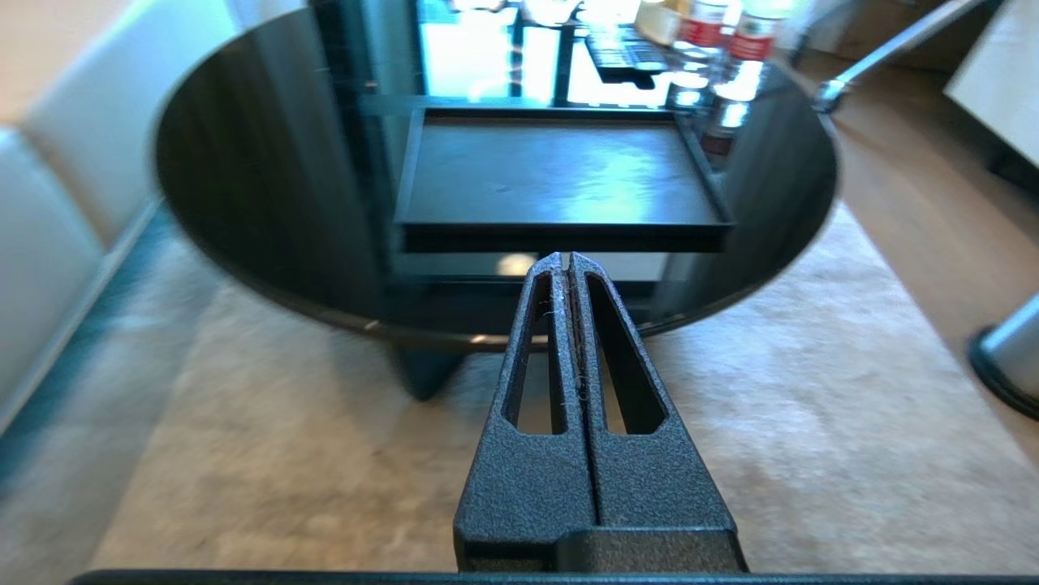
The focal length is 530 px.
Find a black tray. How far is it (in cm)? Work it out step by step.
Position in the image: (568, 177)
Opposite edges: (402, 180), (708, 179)
Size in pixels = √((708 − 402)² + (180 − 179)²) = 306 px
Physical size ≈ 36.6 cm
Distance from the camera = focal length × physical size ÷ size in pixels = 530 × 36.6 ÷ 306 = 63.4 cm
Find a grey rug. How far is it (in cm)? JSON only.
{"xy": [222, 444], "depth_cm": 86.8}
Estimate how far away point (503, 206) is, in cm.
59.6
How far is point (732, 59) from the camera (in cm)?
75.4
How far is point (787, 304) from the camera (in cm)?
112.3
